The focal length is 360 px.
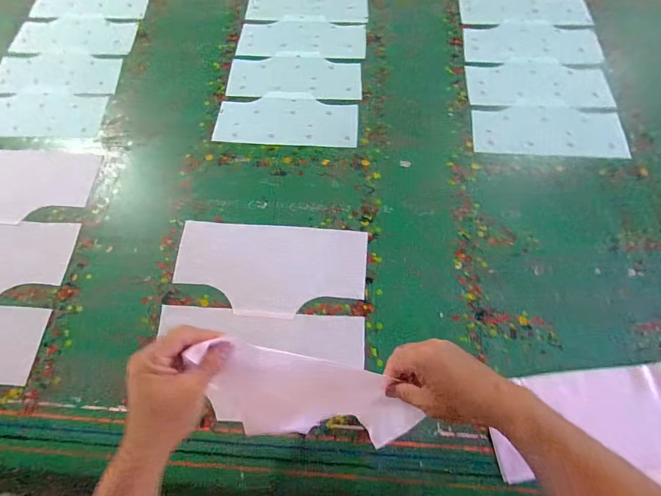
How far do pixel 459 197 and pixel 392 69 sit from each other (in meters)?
0.329

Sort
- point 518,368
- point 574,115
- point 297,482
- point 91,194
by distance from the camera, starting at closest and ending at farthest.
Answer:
point 297,482
point 518,368
point 91,194
point 574,115

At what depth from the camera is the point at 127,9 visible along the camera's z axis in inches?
33.82

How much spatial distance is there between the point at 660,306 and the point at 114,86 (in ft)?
3.579

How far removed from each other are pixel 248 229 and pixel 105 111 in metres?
0.427

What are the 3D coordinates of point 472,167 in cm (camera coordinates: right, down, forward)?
(26.4, -15.0, 70.0)

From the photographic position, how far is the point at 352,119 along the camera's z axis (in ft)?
2.405

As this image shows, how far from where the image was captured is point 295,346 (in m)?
0.567

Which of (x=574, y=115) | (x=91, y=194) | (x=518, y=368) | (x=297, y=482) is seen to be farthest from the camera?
(x=574, y=115)

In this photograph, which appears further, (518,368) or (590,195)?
(590,195)

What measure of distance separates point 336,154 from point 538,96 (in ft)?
1.435

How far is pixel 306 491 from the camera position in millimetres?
489

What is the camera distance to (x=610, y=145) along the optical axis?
0.723 m

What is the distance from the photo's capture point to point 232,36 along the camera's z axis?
81.8 centimetres

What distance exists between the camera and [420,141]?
0.724m

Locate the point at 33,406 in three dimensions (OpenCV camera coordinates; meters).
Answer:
(-0.447, 0.238, 0.508)

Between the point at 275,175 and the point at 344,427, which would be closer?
the point at 344,427

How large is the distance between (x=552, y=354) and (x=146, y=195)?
747mm

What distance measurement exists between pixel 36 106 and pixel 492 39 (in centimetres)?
99.2

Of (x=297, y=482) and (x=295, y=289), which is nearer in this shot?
(x=297, y=482)

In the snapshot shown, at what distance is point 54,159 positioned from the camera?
0.680 metres

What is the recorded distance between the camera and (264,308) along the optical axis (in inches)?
22.89

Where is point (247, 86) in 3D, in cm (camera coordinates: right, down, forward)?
(-17.8, -34.4, 76.5)
